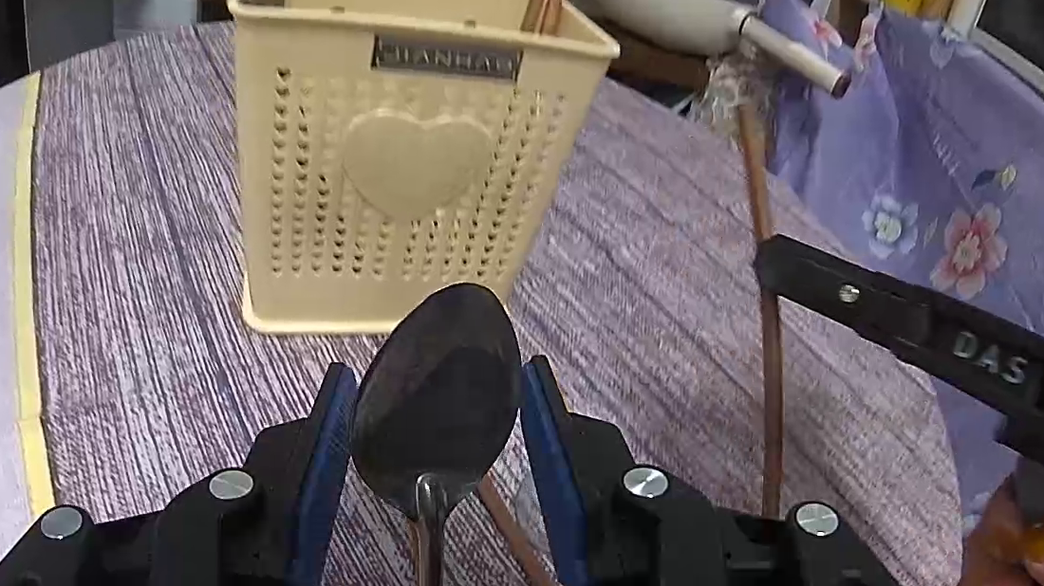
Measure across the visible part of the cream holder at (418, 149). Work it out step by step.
Actual size ≈ 12.9 cm
Edge pixels: (237, 147), (571, 147)
Size in the image = 571 − 237 = 334 px
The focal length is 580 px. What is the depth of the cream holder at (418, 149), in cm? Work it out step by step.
Distance = focal length × actual size / size in the image = 580 × 12.9 / 334 = 22.4 cm
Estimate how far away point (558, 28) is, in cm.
24.5
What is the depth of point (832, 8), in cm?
109.5
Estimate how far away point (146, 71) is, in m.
0.45
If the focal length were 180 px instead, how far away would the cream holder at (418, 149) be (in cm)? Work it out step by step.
Distance = focal length × actual size / size in the image = 180 × 12.9 / 334 = 7.0 cm
